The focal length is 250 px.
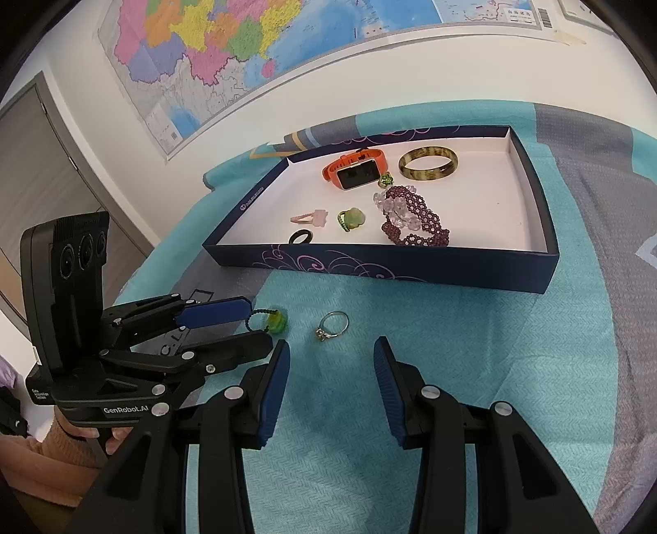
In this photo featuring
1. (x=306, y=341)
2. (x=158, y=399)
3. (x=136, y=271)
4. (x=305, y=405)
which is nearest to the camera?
(x=158, y=399)

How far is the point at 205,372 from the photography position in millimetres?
112

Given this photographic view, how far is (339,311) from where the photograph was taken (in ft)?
0.519

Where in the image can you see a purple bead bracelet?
(414, 222)

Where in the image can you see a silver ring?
(331, 325)

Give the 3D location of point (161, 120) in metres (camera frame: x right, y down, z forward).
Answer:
(-0.458, -0.442, 0.458)

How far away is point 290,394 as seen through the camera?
5.23 inches

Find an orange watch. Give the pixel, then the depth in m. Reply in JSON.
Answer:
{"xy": [357, 171], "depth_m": 0.232}

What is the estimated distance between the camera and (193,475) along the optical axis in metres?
0.112

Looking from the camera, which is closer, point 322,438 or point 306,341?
point 322,438

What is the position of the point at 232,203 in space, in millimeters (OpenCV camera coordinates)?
(-170, -139, 399)

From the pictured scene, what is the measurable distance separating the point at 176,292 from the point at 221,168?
367 millimetres

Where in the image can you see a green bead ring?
(274, 321)

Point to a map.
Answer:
(246, 49)

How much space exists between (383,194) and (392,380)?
0.168m

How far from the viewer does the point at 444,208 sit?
176mm

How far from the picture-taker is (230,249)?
21.7 centimetres

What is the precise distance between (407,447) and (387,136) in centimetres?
28.7

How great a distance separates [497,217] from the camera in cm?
14.9

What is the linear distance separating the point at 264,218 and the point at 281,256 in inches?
4.72

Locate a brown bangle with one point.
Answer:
(428, 164)

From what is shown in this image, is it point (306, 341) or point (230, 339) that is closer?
point (230, 339)

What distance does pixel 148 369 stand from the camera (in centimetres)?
9.3
